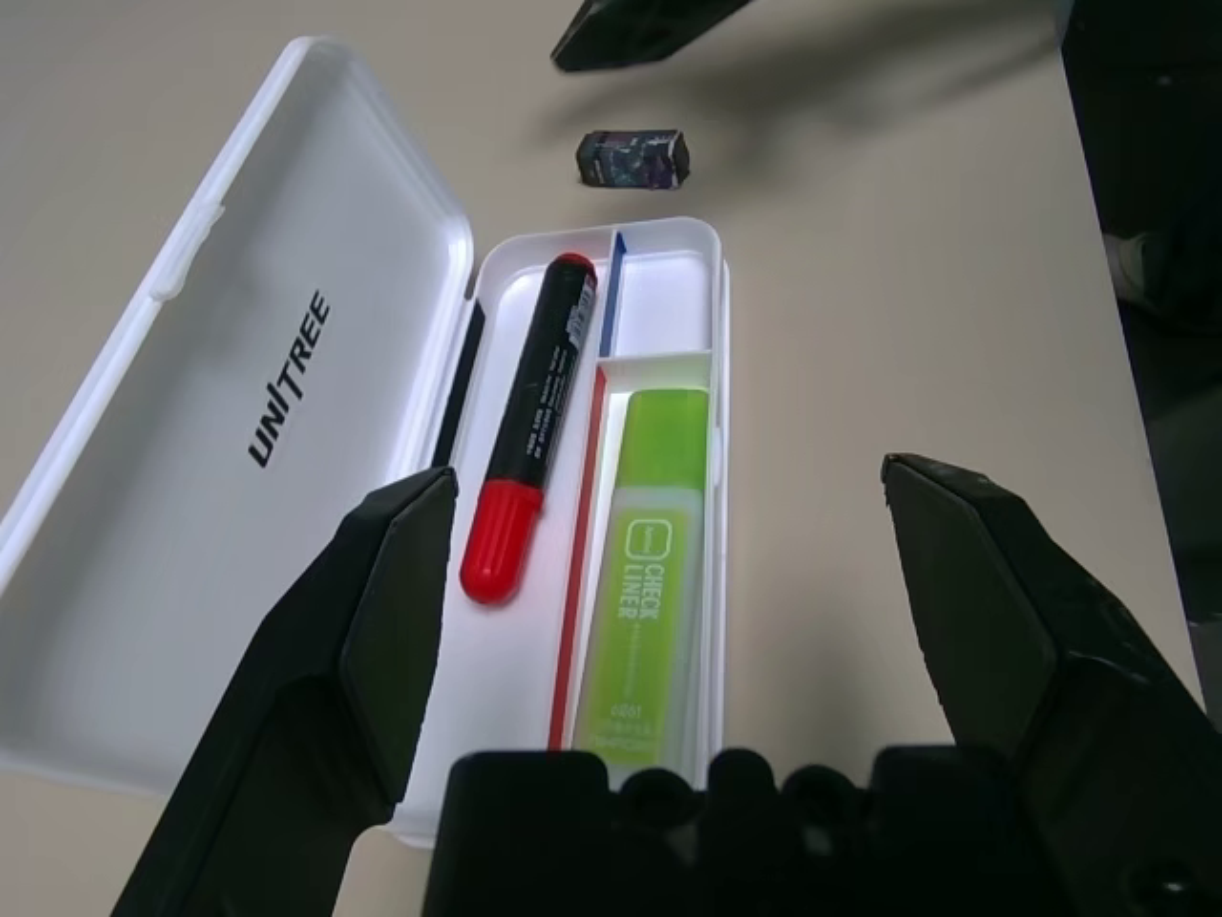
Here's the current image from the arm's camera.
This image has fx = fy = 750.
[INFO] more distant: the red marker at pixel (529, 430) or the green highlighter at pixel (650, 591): The red marker
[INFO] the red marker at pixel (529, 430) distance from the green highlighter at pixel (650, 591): 0.06 m
